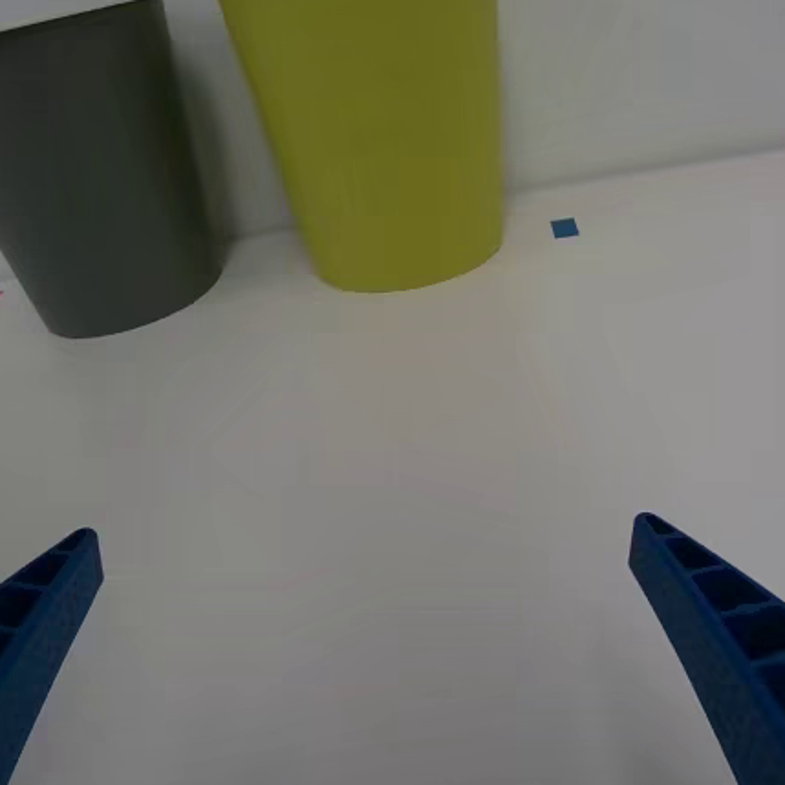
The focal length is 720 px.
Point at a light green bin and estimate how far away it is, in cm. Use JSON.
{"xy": [388, 116], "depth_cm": 45.9}
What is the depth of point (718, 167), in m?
0.619
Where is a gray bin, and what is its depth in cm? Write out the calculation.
Location: (85, 187)
Edge pixels: (35, 24), (118, 331)
Size in the image = √((118 − 35)² + (331 − 24)²) = 318 px
Actual size ≈ 22.7 cm
Distance from the camera = focal length × actual size / size in the image = 720 × 22.7 / 318 = 51.4 cm
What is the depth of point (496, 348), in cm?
43.2
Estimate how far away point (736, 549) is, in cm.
27.1
